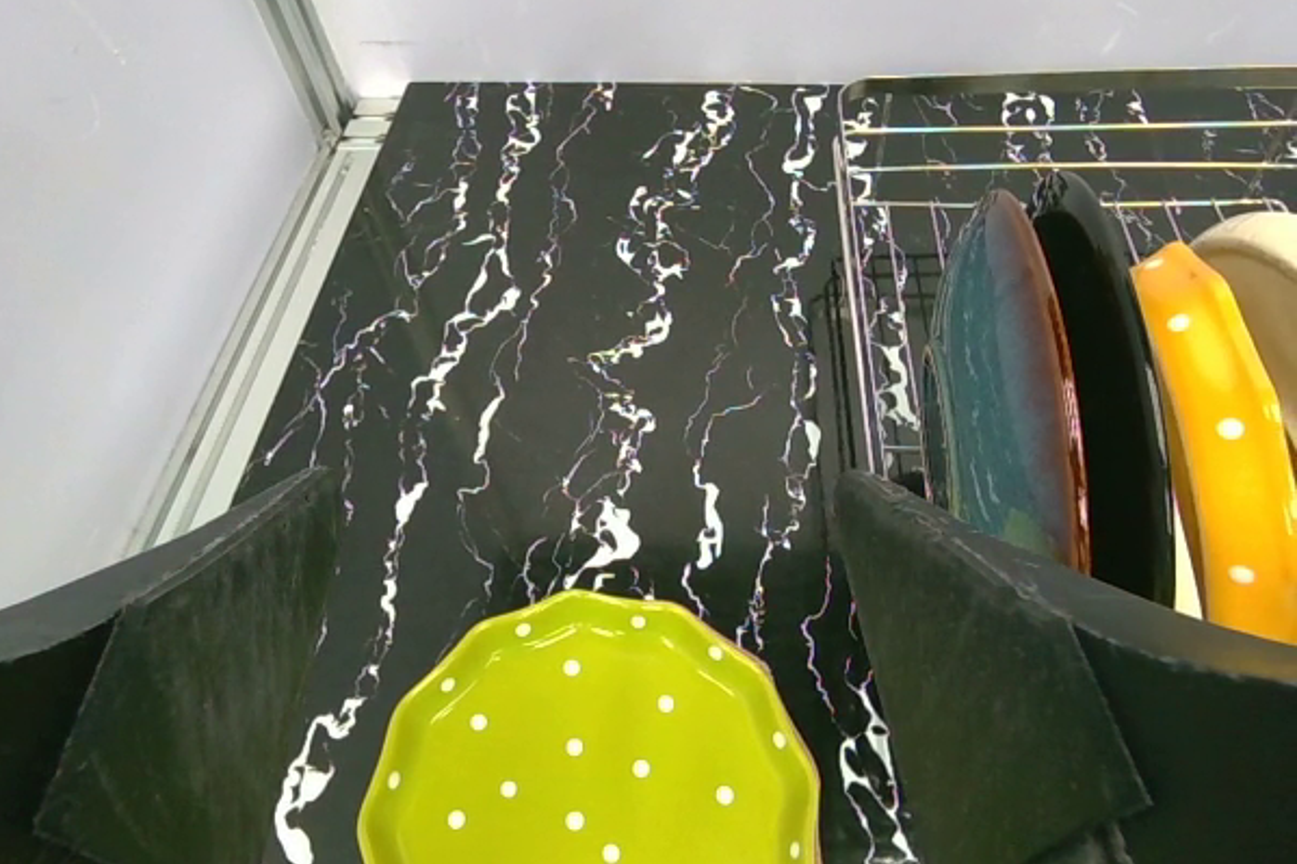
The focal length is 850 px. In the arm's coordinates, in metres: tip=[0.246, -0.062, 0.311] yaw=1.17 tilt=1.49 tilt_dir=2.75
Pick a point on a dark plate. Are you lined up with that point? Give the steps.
Dark plate: pixel (1077, 237)
Spot straight below the gripper: (659, 795)
Offset right in the image: about 0.155 m
Offset up in the image: about 0.139 m
Image right, in the arm's axes = (cos(yaw), sin(yaw)) = (cos(1.17), sin(1.17)) = (0.390, 0.921)
Image up, in the arm's axes = (-sin(yaw), cos(yaw)) = (-0.921, 0.390)
Move = offset right * image right + offset up * image up = 0.155 * (0.390, 0.921) + 0.139 * (-0.921, 0.390) = (-0.068, 0.197) m
Goal = tip + move = (0.246, -0.062) + (-0.068, 0.197) = (0.178, 0.135) m
Length of the move = sqrt((-0.068)^2 + 0.197^2) = 0.208 m
Lined up (within 0.02 m)? 0.208 >= 0.02, so no
